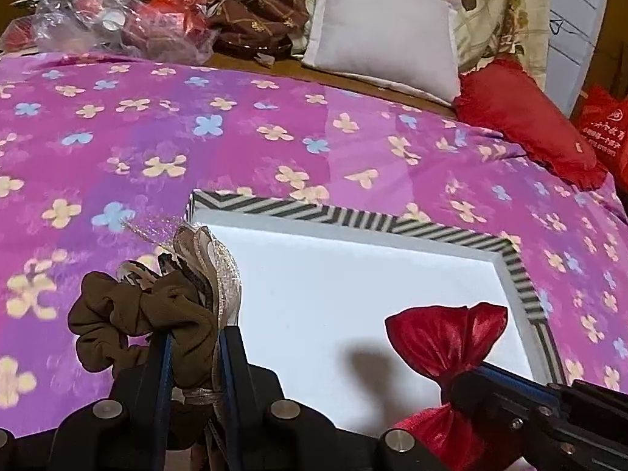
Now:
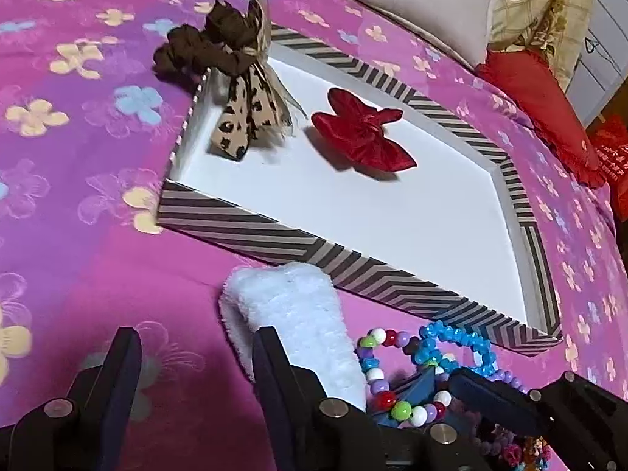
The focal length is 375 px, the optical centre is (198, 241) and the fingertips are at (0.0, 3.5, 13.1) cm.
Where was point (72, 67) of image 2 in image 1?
[28, 306]
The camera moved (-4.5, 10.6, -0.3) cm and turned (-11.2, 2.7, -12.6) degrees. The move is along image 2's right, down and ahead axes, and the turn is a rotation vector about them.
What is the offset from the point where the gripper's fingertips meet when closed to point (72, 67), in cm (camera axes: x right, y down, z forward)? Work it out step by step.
In image 1: (28, 306)
Lens distortion: too large to triangulate
Depth by eye ~ 26.3 cm
Right of the camera ~ -10.0 cm
Down from the camera ~ -13.8 cm
Offset = (right, down, depth) - fingertips = (-10.0, -13.8, 26.3) - (0.0, 3.5, 13.1) = (-10.0, -17.3, 13.2) cm
Between the fingers? no
